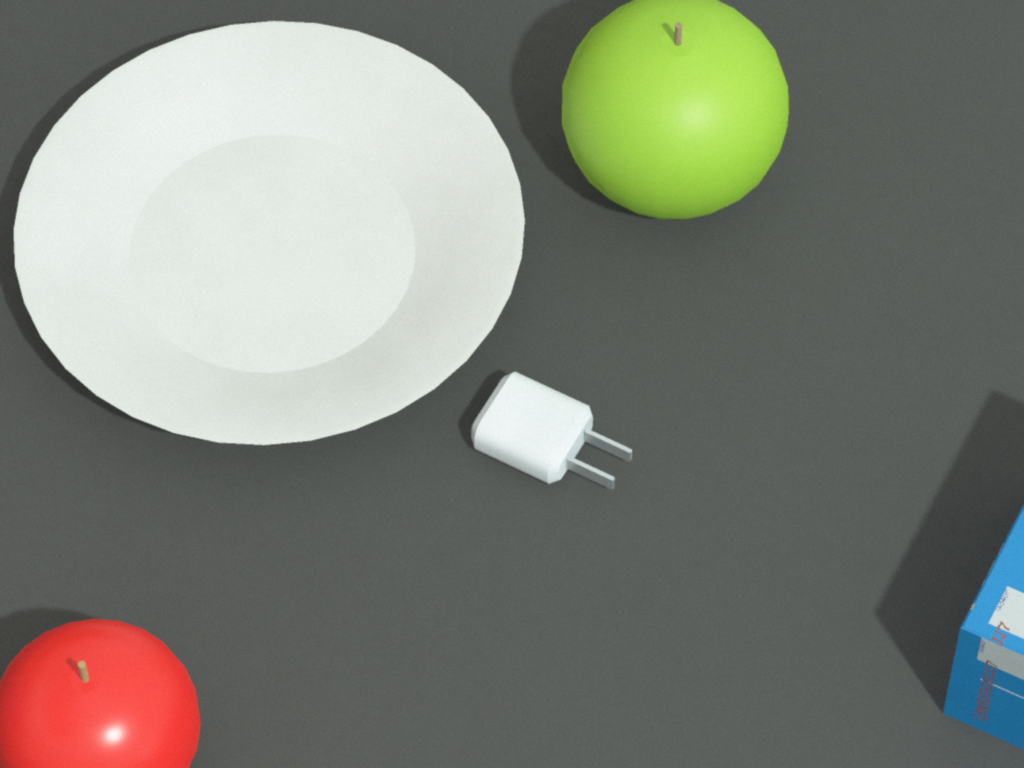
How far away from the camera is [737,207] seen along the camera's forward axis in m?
1.33

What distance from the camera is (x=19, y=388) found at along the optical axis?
129.7cm

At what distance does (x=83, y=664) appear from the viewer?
3.797 feet

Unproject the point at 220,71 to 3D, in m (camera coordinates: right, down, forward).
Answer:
(-0.108, -0.116, 1.351)

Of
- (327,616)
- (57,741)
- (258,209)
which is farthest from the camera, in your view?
(258,209)

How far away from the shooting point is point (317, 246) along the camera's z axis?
4.339 ft

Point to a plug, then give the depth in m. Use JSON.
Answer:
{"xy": [540, 431], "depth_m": 1.266}

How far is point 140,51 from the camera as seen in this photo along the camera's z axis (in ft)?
4.51

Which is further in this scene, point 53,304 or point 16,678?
point 53,304

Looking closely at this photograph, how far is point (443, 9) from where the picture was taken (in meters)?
1.38

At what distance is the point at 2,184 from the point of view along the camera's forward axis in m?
1.34

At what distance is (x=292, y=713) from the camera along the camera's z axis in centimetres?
122.8

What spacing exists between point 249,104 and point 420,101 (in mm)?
64

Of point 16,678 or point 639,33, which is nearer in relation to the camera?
point 16,678

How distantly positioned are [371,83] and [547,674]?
24.6 centimetres

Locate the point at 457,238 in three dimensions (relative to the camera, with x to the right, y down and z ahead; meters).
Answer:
(-0.020, -0.052, 1.316)

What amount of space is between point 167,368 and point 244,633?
0.11 metres

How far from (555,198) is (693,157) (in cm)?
7.7
